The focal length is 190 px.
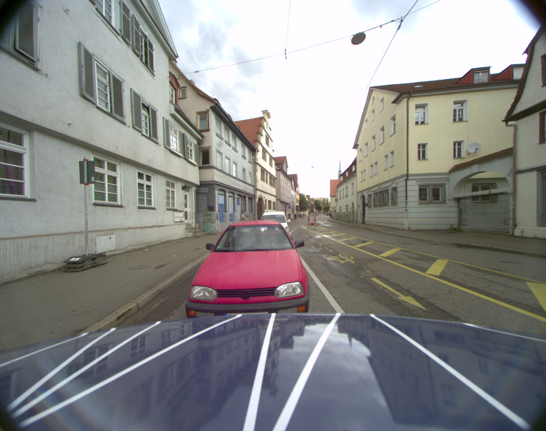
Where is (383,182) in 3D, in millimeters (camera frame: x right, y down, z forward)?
(11003, -3502, 19292)

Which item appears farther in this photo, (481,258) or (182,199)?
(182,199)

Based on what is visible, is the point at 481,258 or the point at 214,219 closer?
the point at 481,258

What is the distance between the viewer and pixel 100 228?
6.38m

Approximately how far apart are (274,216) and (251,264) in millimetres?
8956

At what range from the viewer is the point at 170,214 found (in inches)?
416

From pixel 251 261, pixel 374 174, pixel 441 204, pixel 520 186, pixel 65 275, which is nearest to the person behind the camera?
pixel 251 261

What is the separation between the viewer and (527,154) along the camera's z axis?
33.1 feet

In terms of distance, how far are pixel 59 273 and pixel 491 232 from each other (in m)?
21.1

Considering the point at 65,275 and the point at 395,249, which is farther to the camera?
the point at 395,249

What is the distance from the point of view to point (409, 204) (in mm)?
15502

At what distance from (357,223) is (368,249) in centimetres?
1943

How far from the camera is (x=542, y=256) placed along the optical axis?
22.3 ft

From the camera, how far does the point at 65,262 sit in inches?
204

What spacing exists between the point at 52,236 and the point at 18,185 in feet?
4.40

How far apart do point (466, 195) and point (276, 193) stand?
81.3ft

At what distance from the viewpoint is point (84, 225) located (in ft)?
19.1

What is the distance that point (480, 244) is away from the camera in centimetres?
935

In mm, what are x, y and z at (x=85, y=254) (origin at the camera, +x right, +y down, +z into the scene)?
(-5609, 1100, 5691)

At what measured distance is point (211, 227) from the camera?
46.7ft

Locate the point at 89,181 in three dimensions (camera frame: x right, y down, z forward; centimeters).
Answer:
(-497, -97, 516)

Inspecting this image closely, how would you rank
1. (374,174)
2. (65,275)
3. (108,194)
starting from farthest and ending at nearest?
(374,174), (108,194), (65,275)

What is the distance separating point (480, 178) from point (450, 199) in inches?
96.7
